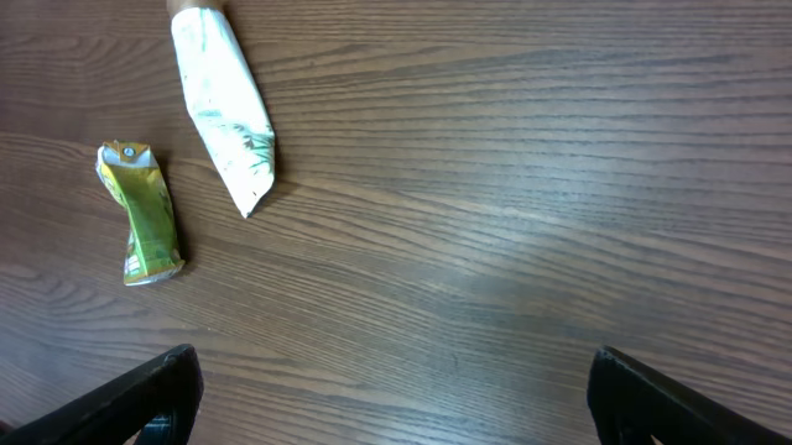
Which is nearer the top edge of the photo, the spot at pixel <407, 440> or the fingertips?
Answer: the fingertips
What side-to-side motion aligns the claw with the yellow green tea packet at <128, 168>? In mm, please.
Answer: left by 252 mm
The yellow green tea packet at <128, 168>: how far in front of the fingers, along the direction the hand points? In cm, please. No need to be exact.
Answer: 29 cm
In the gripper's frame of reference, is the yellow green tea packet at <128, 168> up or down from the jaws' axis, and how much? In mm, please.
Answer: down by 40 mm
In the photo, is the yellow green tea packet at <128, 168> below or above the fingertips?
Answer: above
